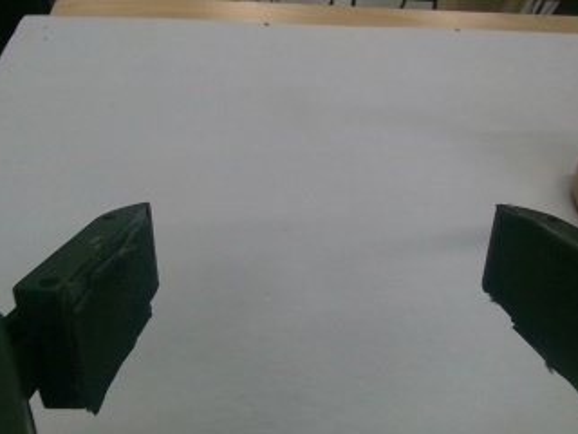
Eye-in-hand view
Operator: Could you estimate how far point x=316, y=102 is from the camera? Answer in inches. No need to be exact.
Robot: Maybe 11 in.
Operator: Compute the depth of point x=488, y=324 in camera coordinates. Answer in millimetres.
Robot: Roughly 181 mm.
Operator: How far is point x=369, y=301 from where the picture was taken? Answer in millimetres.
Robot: 181 mm, roughly.
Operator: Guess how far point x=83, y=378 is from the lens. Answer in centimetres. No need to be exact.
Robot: Maybe 7 cm.
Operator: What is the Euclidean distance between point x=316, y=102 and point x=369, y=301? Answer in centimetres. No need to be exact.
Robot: Just about 16 cm.
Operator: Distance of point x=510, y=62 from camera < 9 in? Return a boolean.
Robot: false
